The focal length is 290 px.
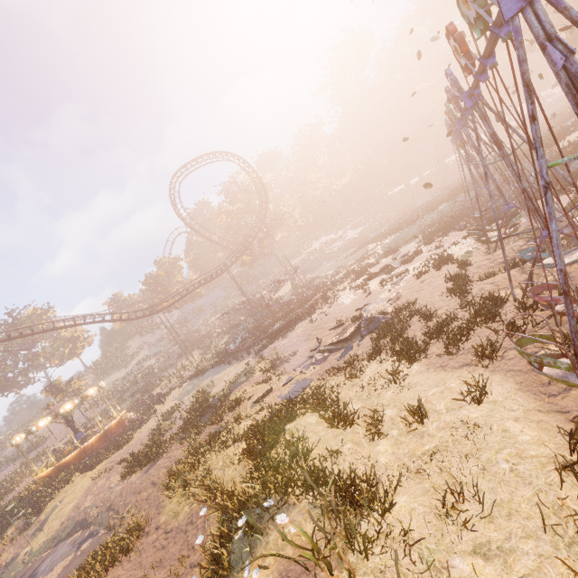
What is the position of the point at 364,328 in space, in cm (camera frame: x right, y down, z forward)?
(377, 196, 1444)

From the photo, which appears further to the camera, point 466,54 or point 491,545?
point 466,54

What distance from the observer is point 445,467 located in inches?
211

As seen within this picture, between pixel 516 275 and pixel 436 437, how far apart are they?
8.01 metres

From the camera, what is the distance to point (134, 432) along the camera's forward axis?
23906 millimetres

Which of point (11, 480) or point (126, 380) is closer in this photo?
point (11, 480)

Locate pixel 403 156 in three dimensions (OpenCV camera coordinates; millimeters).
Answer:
(26634, -30845, 67375)

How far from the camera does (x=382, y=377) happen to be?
31.9ft

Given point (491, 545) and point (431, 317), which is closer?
point (491, 545)

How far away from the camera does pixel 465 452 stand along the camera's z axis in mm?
5551

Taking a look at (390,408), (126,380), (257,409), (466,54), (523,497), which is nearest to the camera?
(523,497)

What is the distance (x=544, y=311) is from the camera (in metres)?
7.85

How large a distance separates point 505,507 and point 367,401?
4776 mm

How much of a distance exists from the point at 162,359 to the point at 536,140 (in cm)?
5740

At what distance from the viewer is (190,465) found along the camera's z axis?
10719 mm

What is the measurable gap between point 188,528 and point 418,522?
6.70 meters

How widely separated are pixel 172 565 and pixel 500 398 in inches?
336

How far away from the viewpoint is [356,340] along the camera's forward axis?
1425 centimetres

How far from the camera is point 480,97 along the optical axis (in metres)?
7.08

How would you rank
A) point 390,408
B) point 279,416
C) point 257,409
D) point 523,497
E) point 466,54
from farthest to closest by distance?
point 257,409
point 279,416
point 390,408
point 466,54
point 523,497

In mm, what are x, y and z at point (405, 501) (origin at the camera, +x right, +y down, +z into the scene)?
(2108, 3864, 5250)

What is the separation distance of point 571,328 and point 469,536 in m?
3.39

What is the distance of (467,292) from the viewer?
459 inches
